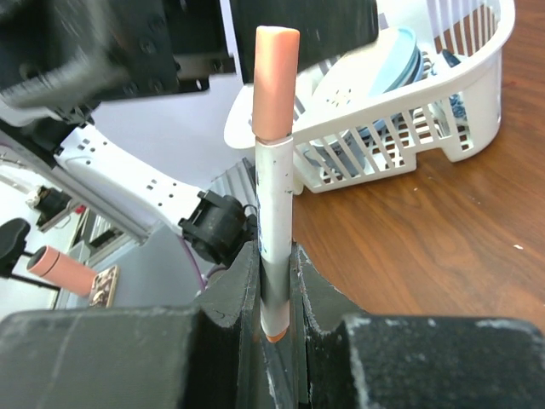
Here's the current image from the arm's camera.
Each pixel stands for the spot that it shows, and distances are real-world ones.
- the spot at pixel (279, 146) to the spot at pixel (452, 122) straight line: 368mm.
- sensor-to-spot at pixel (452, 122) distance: 395mm.
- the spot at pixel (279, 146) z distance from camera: 102mm.
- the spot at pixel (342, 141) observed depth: 449mm.
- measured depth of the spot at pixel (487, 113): 400mm.
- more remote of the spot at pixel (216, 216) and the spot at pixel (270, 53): The spot at pixel (216, 216).
